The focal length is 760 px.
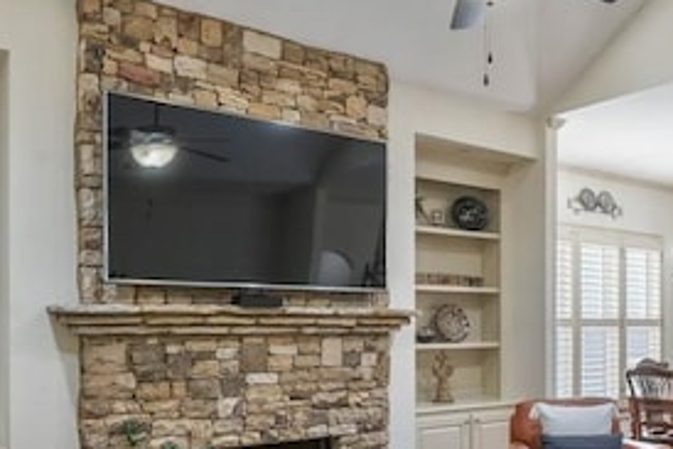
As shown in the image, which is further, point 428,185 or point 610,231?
point 610,231

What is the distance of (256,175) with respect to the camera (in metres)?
4.70

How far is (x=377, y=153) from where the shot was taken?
515cm

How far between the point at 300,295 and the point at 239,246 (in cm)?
51

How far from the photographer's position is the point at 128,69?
4459 millimetres

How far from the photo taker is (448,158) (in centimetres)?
606

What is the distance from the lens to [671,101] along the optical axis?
5.31 metres

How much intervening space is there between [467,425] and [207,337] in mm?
2177

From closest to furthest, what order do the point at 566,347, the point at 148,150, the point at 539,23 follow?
1. the point at 148,150
2. the point at 539,23
3. the point at 566,347

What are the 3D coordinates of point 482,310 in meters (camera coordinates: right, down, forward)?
(1.23, 0.72, 6.26)

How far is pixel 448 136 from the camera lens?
5.59 metres

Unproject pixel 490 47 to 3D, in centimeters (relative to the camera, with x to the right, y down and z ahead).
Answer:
(107, -119, 530)

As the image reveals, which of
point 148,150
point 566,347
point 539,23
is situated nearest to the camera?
point 148,150

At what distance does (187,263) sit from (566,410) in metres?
2.37

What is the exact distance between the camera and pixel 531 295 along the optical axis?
19.3 ft

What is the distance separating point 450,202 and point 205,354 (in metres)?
2.65

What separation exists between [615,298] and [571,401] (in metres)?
3.35

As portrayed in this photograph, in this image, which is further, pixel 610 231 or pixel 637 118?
pixel 610 231

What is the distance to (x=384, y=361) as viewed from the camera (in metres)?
5.02

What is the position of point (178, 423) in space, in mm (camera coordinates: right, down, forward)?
(-837, 1095, 4265)

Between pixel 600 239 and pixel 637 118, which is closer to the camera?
pixel 637 118

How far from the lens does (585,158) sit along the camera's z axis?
7106mm

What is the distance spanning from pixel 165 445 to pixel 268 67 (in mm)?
2277
